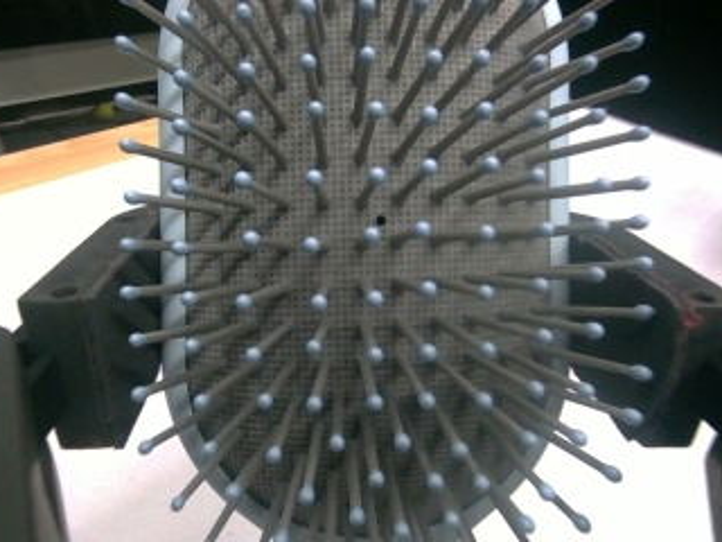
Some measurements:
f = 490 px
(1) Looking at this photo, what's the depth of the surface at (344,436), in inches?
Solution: 3.6 inches or so.
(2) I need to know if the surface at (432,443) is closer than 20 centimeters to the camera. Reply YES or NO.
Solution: YES.
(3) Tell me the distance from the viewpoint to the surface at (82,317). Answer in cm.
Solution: 6.8 centimeters.
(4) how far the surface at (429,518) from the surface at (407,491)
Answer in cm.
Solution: Estimated: 0.7 centimeters.
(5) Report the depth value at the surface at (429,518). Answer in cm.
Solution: It's roughly 9.5 centimeters from the lens.
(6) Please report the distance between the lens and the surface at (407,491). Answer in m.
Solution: Close to 0.094 meters.
